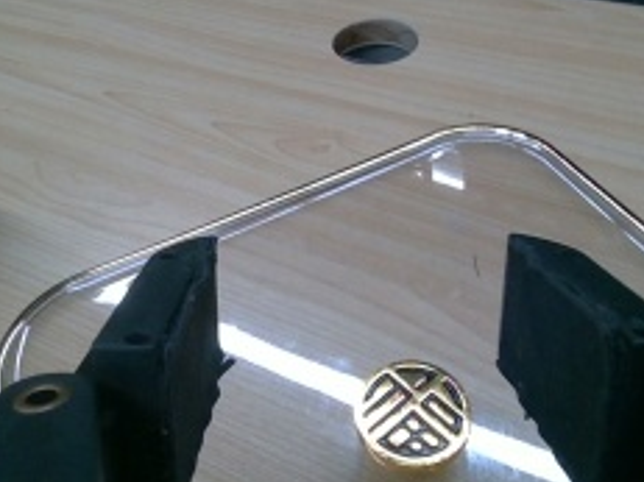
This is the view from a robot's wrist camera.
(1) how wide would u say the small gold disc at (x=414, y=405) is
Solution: 3.2 cm wide.
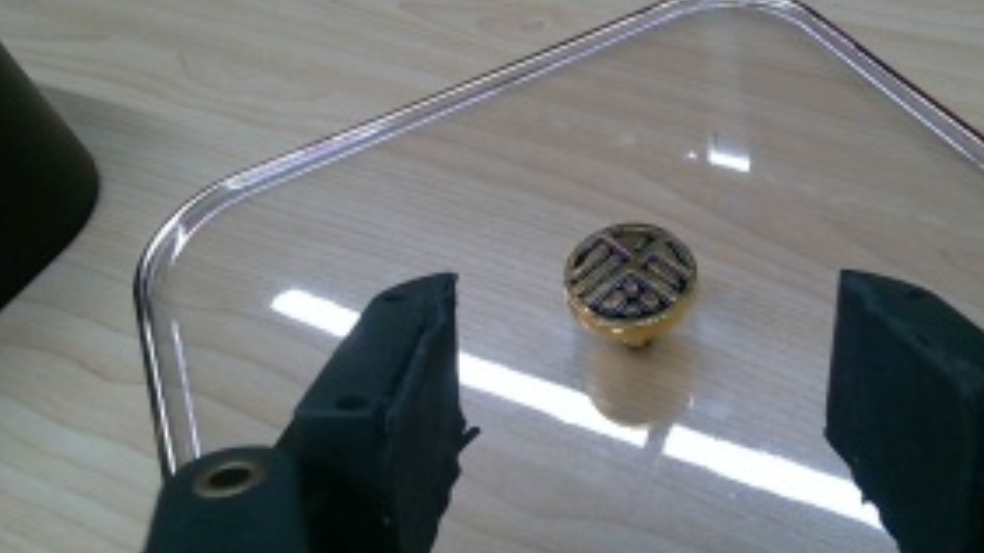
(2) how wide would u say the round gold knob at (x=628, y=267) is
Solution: 3.2 cm wide.
